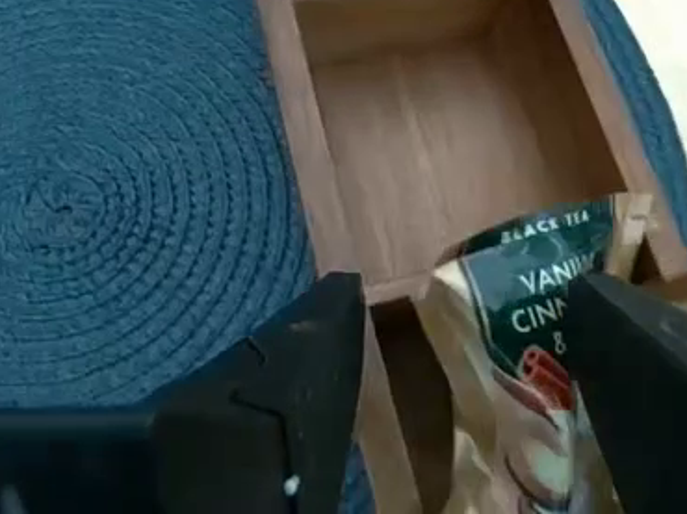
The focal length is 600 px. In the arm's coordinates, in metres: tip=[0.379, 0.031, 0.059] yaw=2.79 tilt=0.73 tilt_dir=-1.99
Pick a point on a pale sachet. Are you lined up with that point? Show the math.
Pale sachet: at (541, 333)
Spot straight below the gripper: (467, 288)
Error right in the image ~ 0.014 m
Error up in the image ~ -0.008 m
Image right, in the arm's axes = (cos(yaw), sin(yaw)) = (cos(2.79), sin(2.79)) = (-0.939, 0.344)
Image up, in the arm's axes = (-sin(yaw), cos(yaw)) = (-0.344, -0.939)
Move = error right * image right + error up * image up = 0.014 * (-0.939, 0.344) + (-0.008) * (-0.344, -0.939) = (-0.010, 0.012) m
New position = tip + move = (0.379, 0.031) + (-0.010, 0.012) = (0.369, 0.043) m
Length of the move = sqrt((-0.010)**2 + 0.012**2) = 0.016 m
Lined up (within 0.02 m)? 0.016 < 0.02, so yes
